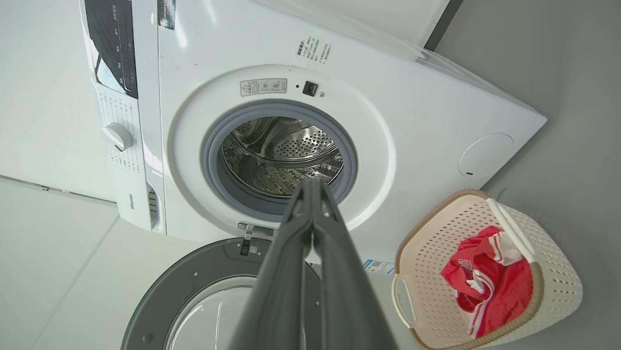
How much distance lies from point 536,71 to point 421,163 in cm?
34.7

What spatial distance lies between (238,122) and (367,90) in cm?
24.2

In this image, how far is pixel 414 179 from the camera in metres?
0.53

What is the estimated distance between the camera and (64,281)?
3.364 ft

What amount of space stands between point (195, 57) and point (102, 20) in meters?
0.16

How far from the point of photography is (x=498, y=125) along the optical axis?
17.76 inches

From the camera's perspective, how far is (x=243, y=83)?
0.41 meters

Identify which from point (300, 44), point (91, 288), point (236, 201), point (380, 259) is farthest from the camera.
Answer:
point (91, 288)

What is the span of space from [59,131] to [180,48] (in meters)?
1.26

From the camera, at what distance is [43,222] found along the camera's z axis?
1199 millimetres

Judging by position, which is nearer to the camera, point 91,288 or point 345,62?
point 345,62

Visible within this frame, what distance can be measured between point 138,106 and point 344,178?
1.417 ft

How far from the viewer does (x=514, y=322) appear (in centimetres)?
32.2

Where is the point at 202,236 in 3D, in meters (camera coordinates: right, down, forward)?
(-0.292, 0.174, 0.665)

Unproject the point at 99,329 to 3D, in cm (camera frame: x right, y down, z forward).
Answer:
(-83.7, 62.6, 92.4)

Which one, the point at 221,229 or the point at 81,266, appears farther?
the point at 81,266

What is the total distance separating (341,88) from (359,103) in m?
0.04

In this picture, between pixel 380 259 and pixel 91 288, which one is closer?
pixel 380 259

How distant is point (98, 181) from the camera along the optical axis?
1323 millimetres

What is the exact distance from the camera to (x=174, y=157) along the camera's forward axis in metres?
0.52

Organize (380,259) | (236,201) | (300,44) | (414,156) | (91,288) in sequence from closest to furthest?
1. (300,44)
2. (414,156)
3. (236,201)
4. (380,259)
5. (91,288)

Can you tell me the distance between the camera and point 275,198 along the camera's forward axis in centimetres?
68.4

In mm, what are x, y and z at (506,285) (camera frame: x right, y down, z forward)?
(351, 196, 410)
